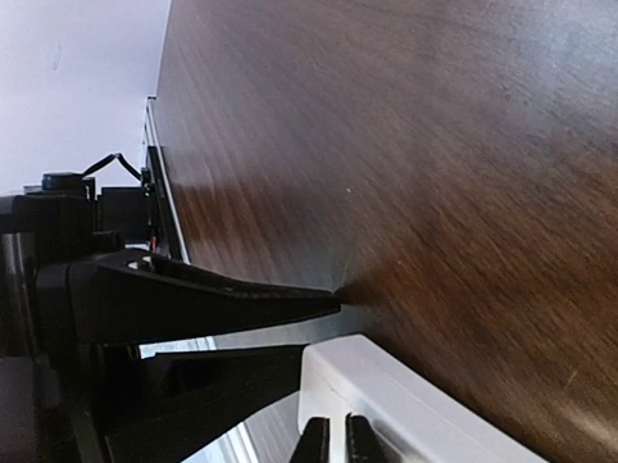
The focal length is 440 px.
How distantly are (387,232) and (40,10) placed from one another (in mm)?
544

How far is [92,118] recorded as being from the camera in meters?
0.557

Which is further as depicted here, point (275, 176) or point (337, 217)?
point (275, 176)

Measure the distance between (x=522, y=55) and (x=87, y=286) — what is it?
11.1cm

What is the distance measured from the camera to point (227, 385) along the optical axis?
12.0 centimetres

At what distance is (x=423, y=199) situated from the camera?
0.348ft

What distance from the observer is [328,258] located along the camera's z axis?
0.148m

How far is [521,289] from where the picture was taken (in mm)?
81

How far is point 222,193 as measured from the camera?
256mm

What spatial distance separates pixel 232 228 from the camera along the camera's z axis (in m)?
0.240

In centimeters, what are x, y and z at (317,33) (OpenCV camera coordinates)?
(0.3, -7.2, 14.8)

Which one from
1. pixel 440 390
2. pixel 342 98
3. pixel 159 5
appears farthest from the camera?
pixel 159 5

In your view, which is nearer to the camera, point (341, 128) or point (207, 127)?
point (341, 128)

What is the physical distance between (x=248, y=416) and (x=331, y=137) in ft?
0.302

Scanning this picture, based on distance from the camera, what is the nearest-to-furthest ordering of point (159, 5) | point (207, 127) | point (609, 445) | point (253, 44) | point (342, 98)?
point (609, 445)
point (342, 98)
point (253, 44)
point (207, 127)
point (159, 5)

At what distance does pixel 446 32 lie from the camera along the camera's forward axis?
0.307 feet

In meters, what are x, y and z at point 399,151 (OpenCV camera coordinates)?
(0.024, -0.021, 0.113)

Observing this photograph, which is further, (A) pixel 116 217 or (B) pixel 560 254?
(A) pixel 116 217

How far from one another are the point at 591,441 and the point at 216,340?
245 millimetres

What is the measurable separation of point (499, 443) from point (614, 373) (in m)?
0.028

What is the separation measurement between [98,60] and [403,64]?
0.528 m

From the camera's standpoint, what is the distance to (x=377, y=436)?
90 millimetres

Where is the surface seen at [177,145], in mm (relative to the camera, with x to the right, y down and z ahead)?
(-121, -77, 380)
